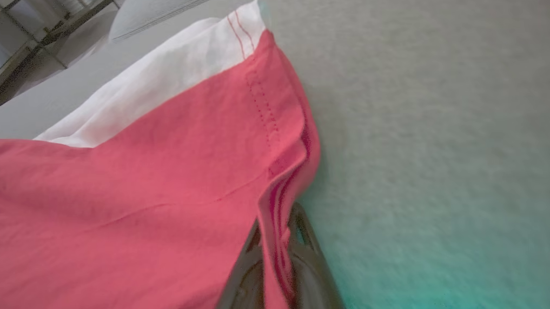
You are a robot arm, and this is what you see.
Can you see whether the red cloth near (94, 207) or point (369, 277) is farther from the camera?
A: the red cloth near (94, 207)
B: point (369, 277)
A: the red cloth near (94, 207)
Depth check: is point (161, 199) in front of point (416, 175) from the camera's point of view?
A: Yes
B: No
B: No
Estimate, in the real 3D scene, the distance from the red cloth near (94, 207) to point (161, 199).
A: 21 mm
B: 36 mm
B: 36 mm
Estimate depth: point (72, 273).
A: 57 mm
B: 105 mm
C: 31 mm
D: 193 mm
B: 105 mm
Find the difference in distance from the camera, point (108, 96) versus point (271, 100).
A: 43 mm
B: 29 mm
A: 43 mm
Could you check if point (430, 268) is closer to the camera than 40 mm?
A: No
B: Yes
A: No
